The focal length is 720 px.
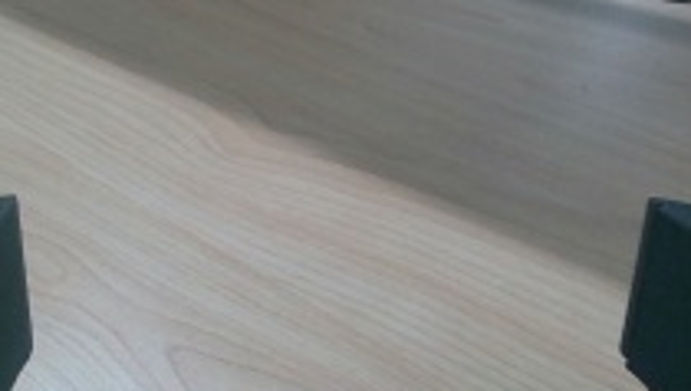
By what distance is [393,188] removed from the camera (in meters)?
0.355

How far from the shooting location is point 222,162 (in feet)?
1.207

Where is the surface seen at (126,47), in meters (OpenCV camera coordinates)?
(-0.146, -0.099, 0.464)

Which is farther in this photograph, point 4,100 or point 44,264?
point 4,100

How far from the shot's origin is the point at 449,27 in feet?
1.608

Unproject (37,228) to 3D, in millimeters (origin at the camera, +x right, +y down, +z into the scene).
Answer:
(-146, 16, 325)

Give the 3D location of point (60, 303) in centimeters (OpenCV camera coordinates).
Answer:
(-11.9, 4.6, 28.9)

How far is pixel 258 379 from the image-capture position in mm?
265

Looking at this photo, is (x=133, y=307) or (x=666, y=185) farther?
(x=666, y=185)

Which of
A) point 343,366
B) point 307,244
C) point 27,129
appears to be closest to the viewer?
point 343,366

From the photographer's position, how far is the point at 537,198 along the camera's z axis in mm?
353

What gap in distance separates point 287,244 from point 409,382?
8.6cm

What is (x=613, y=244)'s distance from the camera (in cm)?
32.9

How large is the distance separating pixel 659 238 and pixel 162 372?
209 mm

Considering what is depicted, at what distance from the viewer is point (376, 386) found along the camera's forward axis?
0.871 ft

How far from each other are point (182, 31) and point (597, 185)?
0.934 feet

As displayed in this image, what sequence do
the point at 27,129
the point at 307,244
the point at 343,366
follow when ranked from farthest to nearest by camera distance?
the point at 27,129 > the point at 307,244 > the point at 343,366

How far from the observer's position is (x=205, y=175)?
0.359 meters

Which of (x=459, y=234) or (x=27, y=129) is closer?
(x=459, y=234)

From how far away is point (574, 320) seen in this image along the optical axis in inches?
11.58

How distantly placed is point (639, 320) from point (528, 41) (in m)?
0.400

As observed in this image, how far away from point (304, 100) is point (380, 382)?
19.8 centimetres

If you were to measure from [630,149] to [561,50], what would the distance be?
107 mm
